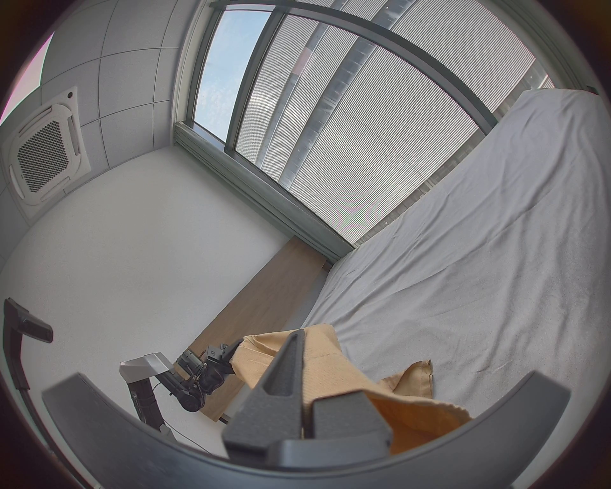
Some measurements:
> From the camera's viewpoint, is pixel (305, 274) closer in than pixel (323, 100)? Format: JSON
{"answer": false}
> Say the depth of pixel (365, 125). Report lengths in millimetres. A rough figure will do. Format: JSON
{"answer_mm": 920}
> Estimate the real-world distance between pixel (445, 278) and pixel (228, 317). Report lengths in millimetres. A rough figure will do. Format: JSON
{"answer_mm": 1126}
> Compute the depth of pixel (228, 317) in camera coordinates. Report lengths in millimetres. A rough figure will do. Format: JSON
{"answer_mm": 952}
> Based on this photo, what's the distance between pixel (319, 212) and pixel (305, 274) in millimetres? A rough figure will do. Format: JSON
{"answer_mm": 575}
